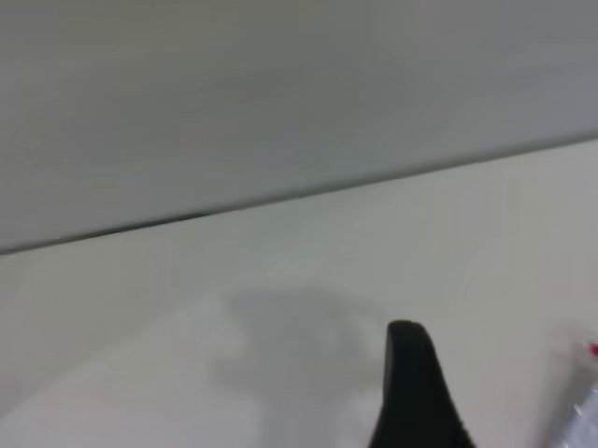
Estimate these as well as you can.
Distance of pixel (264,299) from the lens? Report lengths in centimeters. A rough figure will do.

56

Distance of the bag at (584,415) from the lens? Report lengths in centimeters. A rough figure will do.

51

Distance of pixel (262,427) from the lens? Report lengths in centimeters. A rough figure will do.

53

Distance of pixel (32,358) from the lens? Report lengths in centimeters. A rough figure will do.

56

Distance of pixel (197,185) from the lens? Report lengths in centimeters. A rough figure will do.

58

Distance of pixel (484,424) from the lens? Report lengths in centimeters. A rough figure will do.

52

